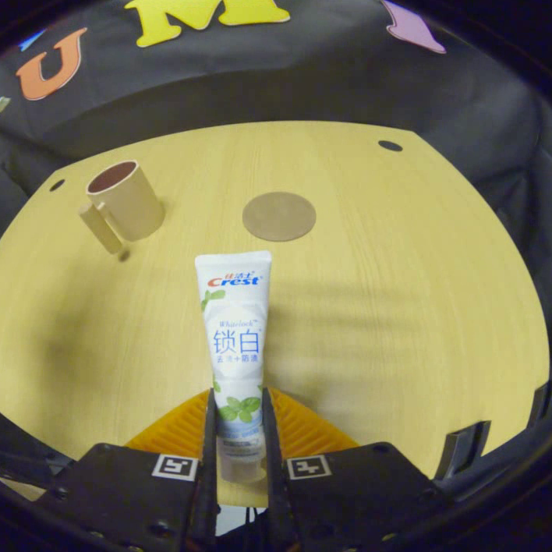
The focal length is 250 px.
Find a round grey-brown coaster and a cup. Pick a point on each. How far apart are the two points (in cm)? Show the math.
Round grey-brown coaster: at (278, 212), depth: about 29.1 cm
Cup: at (122, 214), depth: about 25.5 cm
Offset in the image plane: about 18.2 cm
Depth offset = 29.1 - 25.5 = 3.6 cm
Straight-line distance = sqrt(offset in the image plane^2 + depth offset^2) = sqrt(18.2^2 + 3.6^2) = 18.6 cm
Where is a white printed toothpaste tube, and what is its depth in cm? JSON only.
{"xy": [233, 274], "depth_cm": 12.5}
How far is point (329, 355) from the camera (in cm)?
19.4
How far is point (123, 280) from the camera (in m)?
0.269
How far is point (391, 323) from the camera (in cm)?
20.0
